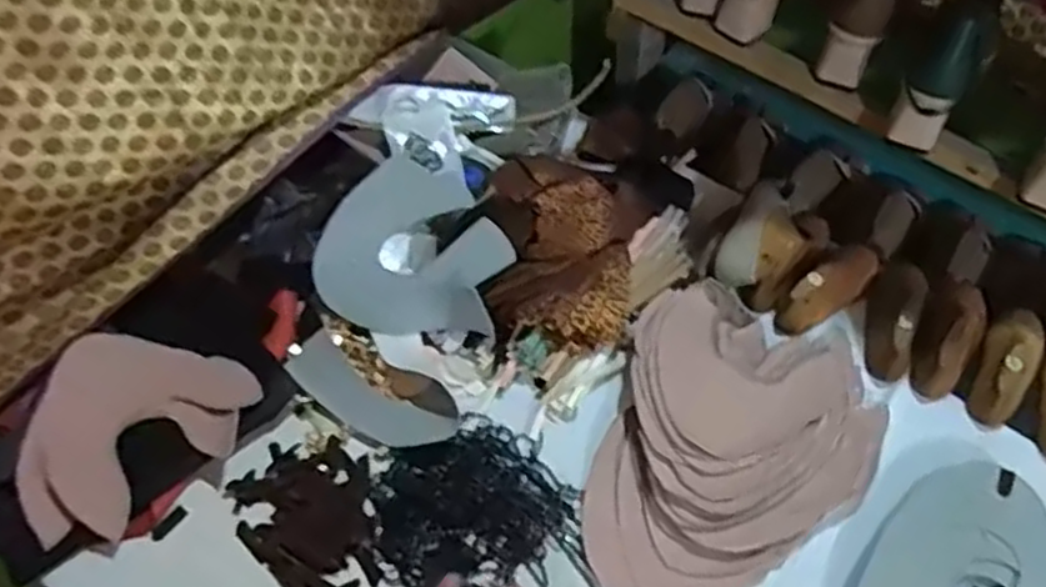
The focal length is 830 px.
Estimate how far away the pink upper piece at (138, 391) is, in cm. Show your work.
Edge pixels: (21, 441), (235, 441)
Real size ≈ 17.9 cm
Apparent size = 235 − 21 = 214 px
Depth = focal length × real size / apparent size = 830 × 17.9 / 214 = 69.4 cm
